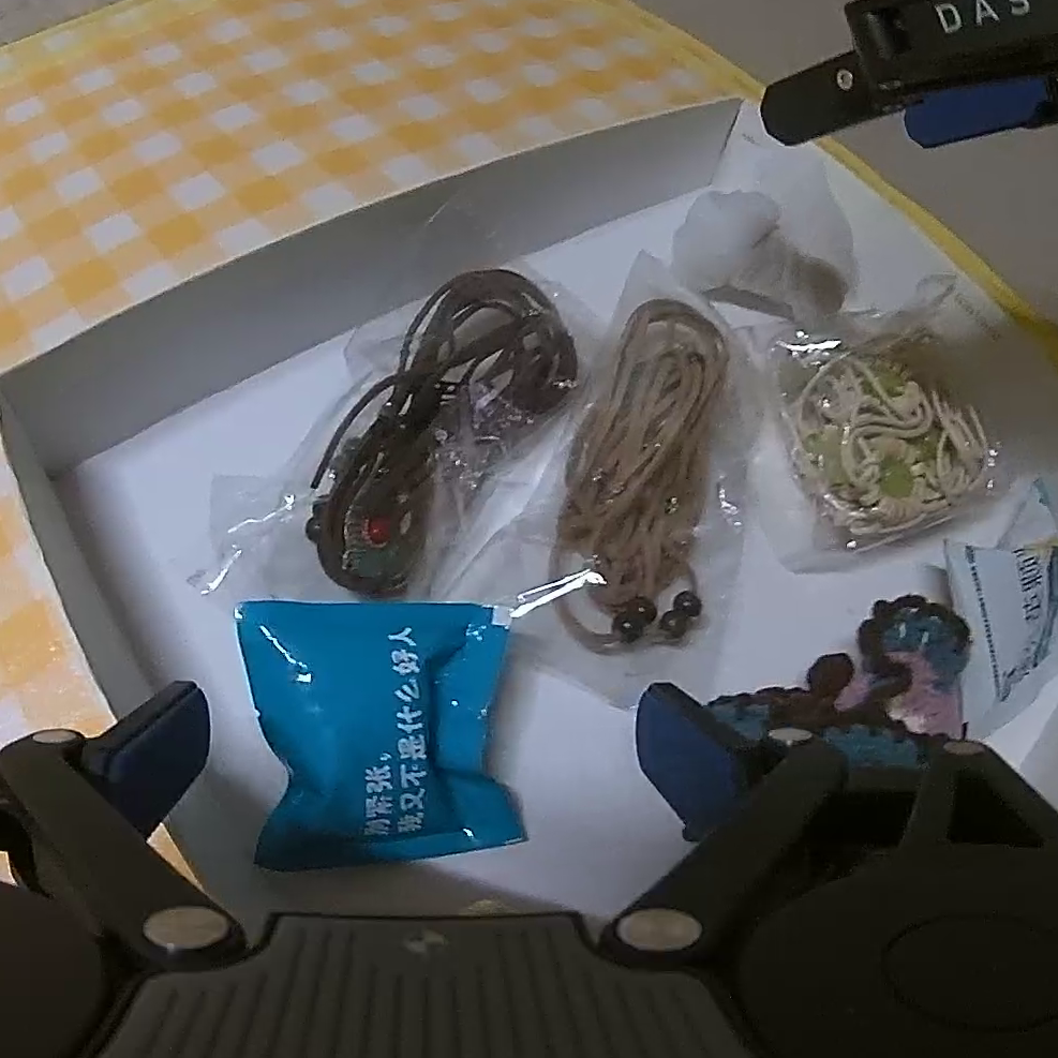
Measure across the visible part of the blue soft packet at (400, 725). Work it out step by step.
True span ≈ 5.1 cm
Opposite edges: (265, 736), (487, 719)
Span in pixels = √((487 − 265)² + (736 − 719)²) = 223 px
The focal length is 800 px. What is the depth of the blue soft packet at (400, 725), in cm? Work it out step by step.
Distance = focal length × true span / span in pixels = 800 × 5.1 / 223 = 18.3 cm
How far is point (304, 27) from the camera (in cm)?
36.3
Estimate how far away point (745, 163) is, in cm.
30.3
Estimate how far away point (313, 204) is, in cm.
29.4
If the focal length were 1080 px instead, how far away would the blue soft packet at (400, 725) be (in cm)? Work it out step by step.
Distance = focal length × true span / span in pixels = 1080 × 5.1 / 223 = 24.7 cm
